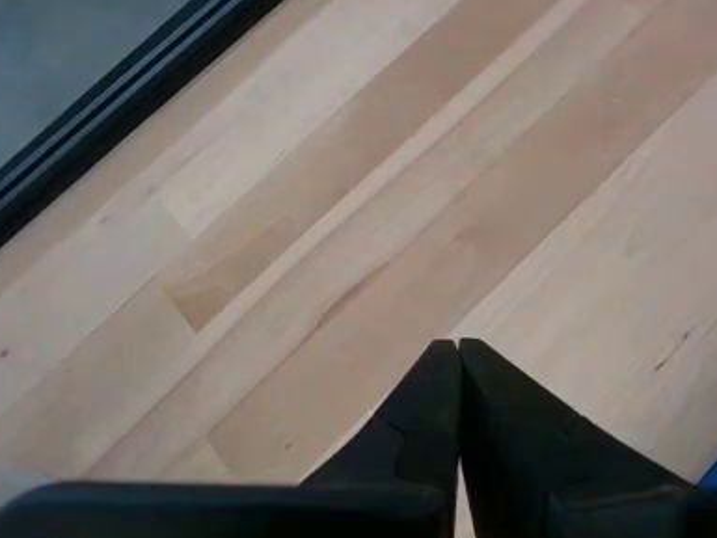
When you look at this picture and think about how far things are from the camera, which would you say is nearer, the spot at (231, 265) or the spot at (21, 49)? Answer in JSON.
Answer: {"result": "spot at (231, 265)"}
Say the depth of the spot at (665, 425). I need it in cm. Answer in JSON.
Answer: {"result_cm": 23.5}
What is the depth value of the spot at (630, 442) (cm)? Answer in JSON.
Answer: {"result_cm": 23.7}
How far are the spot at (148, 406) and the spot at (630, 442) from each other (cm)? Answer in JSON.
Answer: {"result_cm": 22.8}
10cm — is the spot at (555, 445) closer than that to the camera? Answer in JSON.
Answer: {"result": true}
